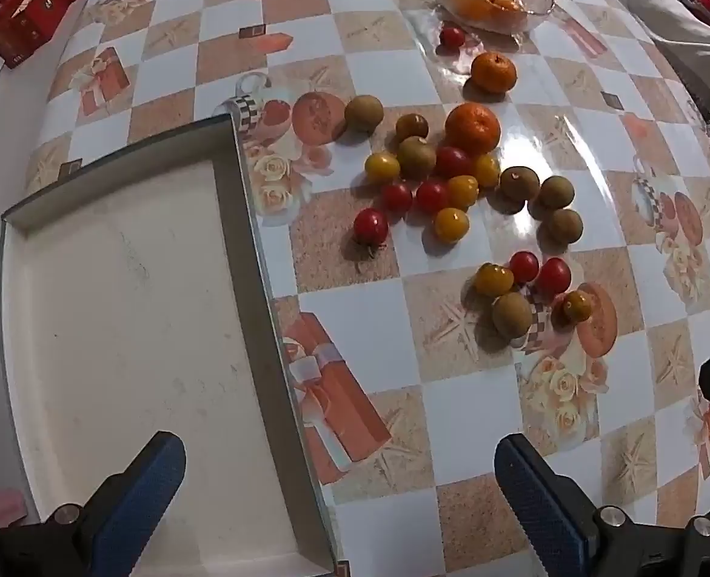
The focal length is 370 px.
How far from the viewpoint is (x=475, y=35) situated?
282 millimetres

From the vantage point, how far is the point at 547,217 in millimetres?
242

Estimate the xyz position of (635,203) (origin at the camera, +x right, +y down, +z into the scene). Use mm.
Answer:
(238, -79, 247)

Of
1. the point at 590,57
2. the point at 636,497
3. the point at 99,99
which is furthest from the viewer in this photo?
the point at 590,57

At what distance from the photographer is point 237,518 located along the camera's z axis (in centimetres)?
19.2

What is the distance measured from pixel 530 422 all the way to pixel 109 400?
10.96 inches

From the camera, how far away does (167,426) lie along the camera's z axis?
0.202 metres

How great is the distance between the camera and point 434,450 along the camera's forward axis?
20.8 centimetres

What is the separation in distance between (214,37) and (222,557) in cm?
42.7

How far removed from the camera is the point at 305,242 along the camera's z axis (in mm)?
235

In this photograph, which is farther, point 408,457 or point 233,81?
point 233,81

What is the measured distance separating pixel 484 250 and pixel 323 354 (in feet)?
0.406

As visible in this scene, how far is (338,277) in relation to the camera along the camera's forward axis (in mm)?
230

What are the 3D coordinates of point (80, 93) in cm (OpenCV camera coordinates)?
(-27.0, -20.8, 26.3)

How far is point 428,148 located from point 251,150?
0.402ft

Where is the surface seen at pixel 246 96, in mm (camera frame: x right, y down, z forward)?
(-83, -154, 261)

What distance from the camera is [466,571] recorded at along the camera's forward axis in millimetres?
188

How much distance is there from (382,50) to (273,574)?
1.279 ft

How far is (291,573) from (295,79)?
34.5 centimetres

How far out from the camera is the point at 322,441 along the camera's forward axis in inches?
8.21

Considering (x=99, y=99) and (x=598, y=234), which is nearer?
(x=598, y=234)

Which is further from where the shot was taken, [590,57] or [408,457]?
[590,57]

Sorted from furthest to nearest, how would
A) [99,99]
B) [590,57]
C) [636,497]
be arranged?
[590,57] > [99,99] > [636,497]
